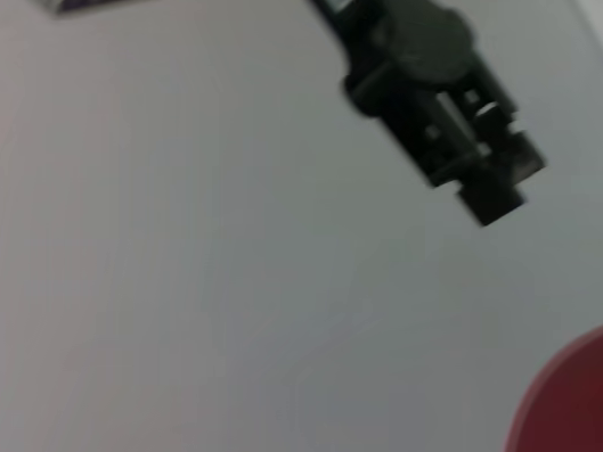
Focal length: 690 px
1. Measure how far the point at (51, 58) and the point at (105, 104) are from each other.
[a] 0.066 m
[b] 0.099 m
[a] 0.066 m
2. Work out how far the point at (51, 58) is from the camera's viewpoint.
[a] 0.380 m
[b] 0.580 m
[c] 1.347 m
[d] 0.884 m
[b] 0.580 m
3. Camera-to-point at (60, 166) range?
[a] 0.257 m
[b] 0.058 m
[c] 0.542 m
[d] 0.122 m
[c] 0.542 m
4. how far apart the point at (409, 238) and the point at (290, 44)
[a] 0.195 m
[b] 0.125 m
[a] 0.195 m
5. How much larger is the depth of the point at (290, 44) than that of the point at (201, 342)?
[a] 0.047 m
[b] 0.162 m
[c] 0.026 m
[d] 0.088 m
[d] 0.088 m
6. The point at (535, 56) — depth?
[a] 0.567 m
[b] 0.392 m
[a] 0.567 m
